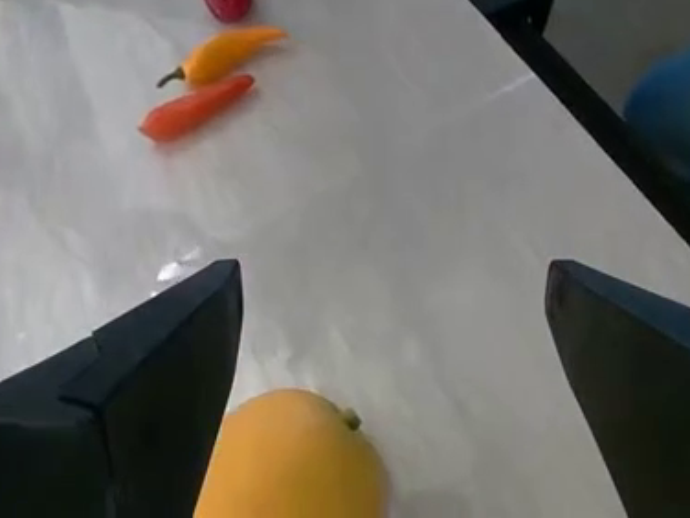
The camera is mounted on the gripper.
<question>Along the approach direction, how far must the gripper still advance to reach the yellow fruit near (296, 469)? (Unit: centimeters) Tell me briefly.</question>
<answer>The yellow fruit near (296, 469) is 3.1 cm ahead.</answer>
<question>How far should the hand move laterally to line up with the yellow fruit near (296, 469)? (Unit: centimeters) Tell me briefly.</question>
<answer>I'd say 2.4 cm to the left.</answer>
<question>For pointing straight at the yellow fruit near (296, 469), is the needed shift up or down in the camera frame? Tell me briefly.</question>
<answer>Go down to aim at the yellow fruit near (296, 469).</answer>
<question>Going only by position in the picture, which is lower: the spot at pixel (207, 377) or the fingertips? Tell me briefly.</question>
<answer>The spot at pixel (207, 377) is lower in the picture.</answer>
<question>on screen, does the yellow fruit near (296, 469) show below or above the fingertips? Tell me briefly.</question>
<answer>The yellow fruit near (296, 469) appears below the fingertips in the image.</answer>
